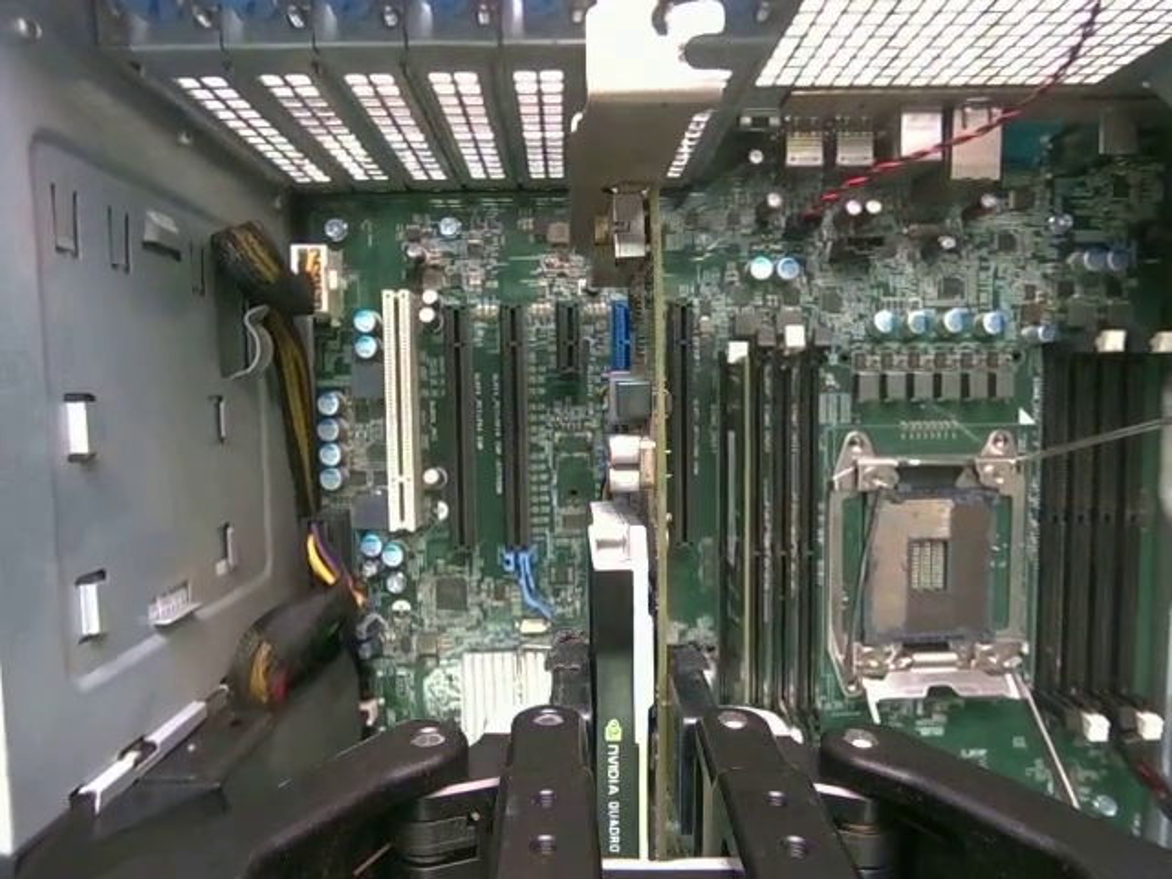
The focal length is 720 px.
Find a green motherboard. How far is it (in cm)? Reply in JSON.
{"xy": [497, 605], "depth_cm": 27.4}
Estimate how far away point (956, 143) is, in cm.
21.6
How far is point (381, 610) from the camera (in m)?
0.274
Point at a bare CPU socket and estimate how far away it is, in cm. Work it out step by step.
Location: (936, 570)
Edges: (927, 453), (927, 667)
Size in the image = 667 - 453 = 214 px
Physical size: about 8.2 cm
Depth = focal length * physical size / size in the image = 720 * 8.2 / 214 = 27.6 cm
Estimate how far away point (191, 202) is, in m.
0.197
